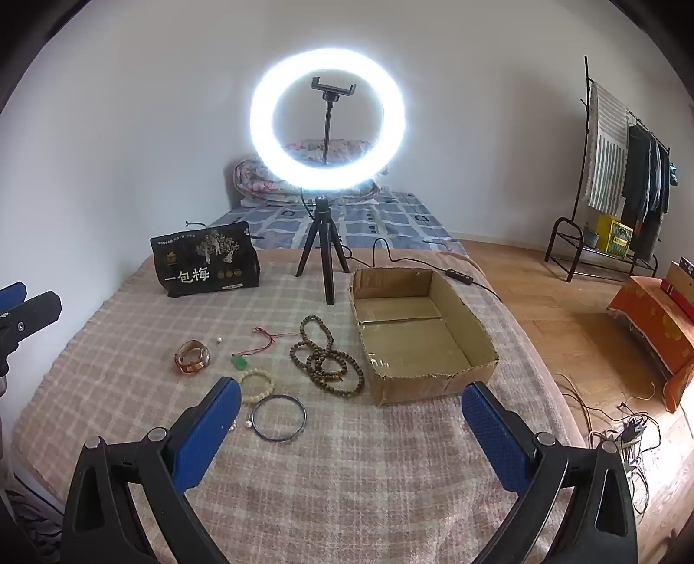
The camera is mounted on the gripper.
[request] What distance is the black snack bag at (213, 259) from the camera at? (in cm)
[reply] 50.5 cm
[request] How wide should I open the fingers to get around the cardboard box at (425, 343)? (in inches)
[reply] 7.2 in
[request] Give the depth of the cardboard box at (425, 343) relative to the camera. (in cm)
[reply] 40.7 cm
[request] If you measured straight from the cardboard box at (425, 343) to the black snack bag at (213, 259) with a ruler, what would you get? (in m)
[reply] 0.445 m
